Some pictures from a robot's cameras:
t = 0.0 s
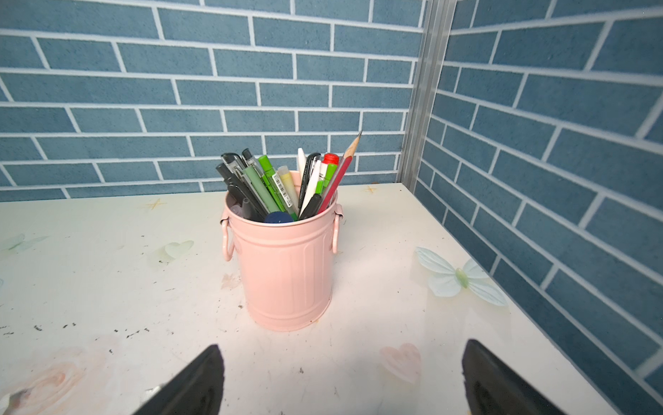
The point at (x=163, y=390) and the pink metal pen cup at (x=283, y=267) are 12 centimetres apart.
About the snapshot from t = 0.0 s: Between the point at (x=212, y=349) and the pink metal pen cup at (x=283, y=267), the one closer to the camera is the point at (x=212, y=349).
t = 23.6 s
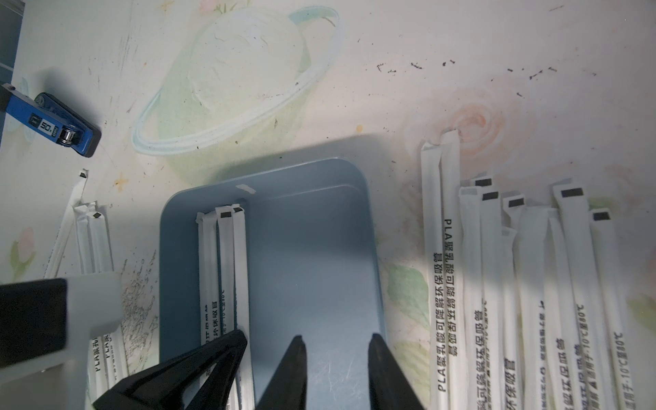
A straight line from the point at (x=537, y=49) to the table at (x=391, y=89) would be 11 centimetres long.
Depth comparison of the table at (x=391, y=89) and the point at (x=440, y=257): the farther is the table at (x=391, y=89).
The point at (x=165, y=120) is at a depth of 28 centimetres.
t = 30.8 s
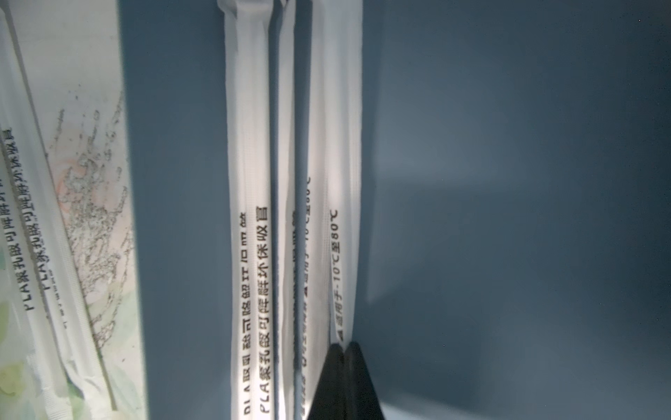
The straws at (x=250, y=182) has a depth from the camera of 10 centimetres.
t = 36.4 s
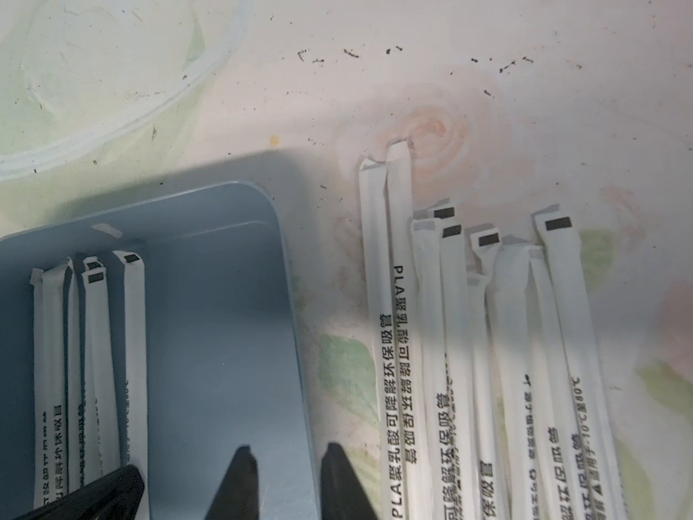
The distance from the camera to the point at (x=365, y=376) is 20 centimetres.
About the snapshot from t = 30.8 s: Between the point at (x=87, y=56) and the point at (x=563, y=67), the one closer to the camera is the point at (x=563, y=67).
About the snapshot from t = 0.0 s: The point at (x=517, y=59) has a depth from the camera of 30 centimetres.
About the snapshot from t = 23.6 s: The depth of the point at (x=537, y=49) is 18 centimetres.
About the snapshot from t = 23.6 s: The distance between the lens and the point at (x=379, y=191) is 20 centimetres.
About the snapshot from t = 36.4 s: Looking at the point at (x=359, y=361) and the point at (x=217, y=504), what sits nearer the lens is the point at (x=217, y=504).
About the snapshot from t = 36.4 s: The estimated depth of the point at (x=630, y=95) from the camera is 22 centimetres.
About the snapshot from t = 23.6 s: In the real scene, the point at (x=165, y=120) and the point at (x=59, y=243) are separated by 22 centimetres, point to point.
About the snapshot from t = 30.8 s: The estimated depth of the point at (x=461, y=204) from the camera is 9 centimetres.
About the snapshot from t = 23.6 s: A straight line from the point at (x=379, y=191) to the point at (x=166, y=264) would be 20 centimetres long.
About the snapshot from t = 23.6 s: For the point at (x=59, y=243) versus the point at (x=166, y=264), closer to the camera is the point at (x=166, y=264).
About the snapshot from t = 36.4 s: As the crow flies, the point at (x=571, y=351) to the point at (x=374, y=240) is 10 centimetres.
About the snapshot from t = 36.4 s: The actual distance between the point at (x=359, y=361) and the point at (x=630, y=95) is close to 19 centimetres.
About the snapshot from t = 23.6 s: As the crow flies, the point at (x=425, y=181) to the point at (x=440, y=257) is 6 centimetres.
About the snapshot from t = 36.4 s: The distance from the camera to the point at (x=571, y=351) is 20 centimetres.
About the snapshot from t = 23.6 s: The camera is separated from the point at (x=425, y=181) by 18 centimetres.
